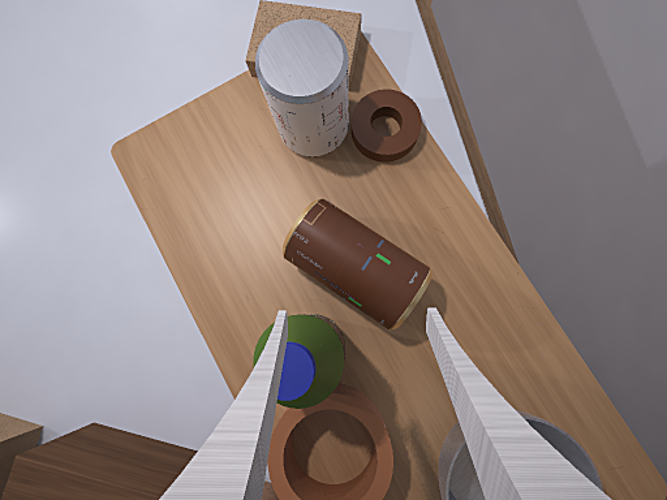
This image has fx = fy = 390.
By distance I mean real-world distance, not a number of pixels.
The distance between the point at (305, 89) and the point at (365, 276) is 0.154 metres.
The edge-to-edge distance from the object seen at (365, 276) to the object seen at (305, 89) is 0.056 metres.
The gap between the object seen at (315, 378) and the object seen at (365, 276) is 0.022 metres.
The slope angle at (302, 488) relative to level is 90°.
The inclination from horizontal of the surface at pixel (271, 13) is 0°.
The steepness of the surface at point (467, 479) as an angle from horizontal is 0°.
